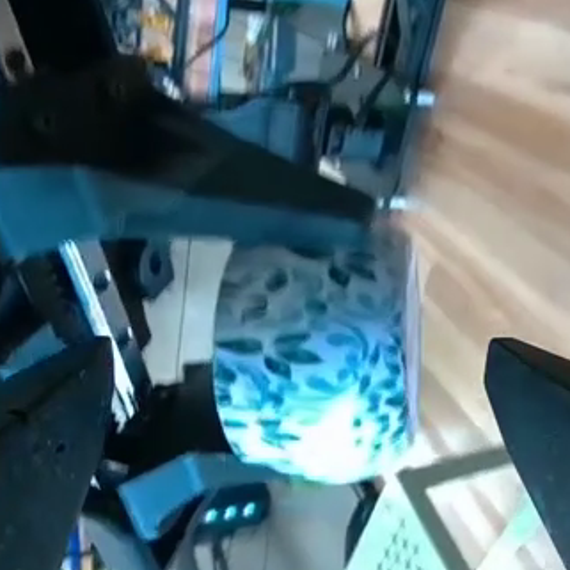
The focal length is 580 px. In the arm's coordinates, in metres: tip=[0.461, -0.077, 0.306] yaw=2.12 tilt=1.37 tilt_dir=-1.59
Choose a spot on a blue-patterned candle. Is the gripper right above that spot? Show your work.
Blue-patterned candle: pixel (313, 361)
Going straight down, the gripper lands at: (317, 368)
Gap right in the image ≈ 0.001 m
Gap up in the image ≈ 0.002 m
Image right, in the arm's axes = (cos(yaw), sin(yaw)) = (cos(2.12), sin(2.12)) = (-0.522, 0.853)
Image up, in the arm's axes = (-sin(yaw), cos(yaw)) = (-0.853, -0.522)
Move = gap right · image right + gap up · image up = 0.001 · (-0.522, 0.853) + 0.002 · (-0.853, -0.522) = (-0.002, 0.000) m
Target = tip + move = (0.461, -0.077) + (-0.002, 0.000) = (0.459, -0.077) m
Distance to move = √((-0.002)² + 0.000²) = 0.002 m
Lined up (within 0.02 m)? 0.002 < 0.02, so yes
